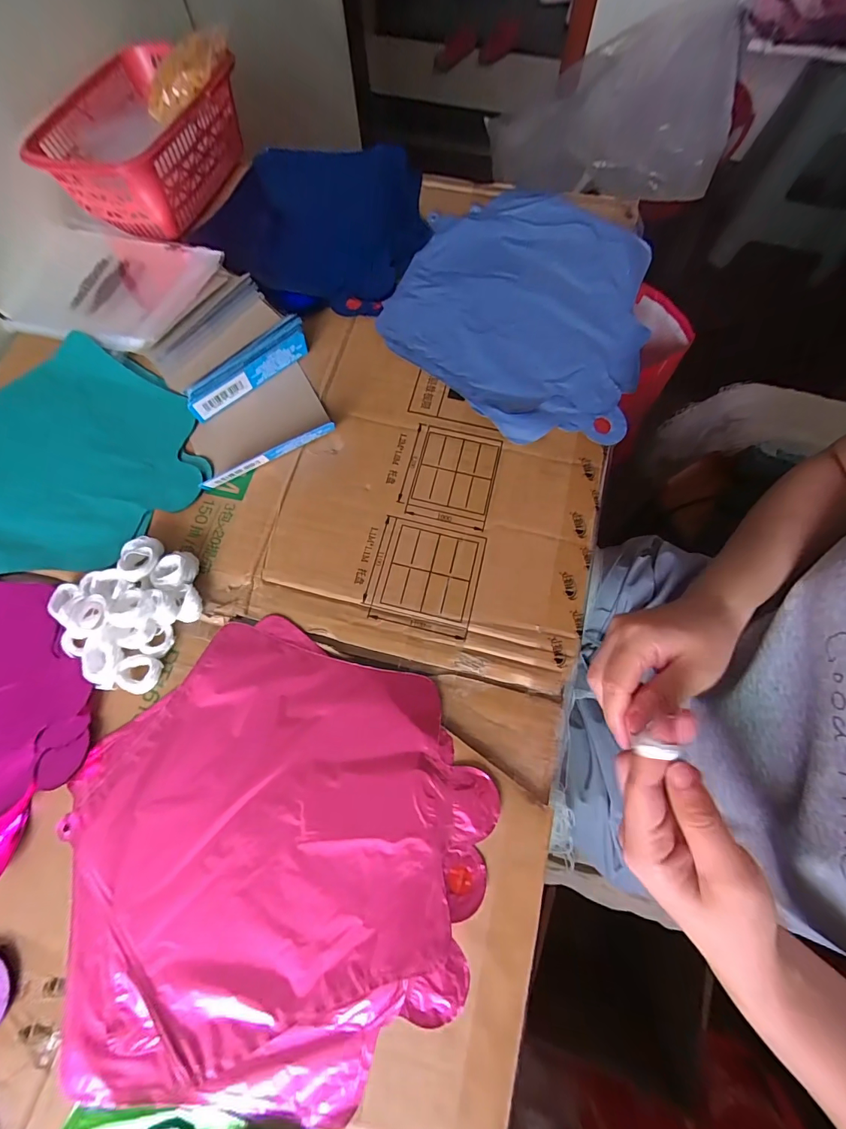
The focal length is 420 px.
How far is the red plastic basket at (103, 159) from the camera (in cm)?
43.4
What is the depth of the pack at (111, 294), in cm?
41.8
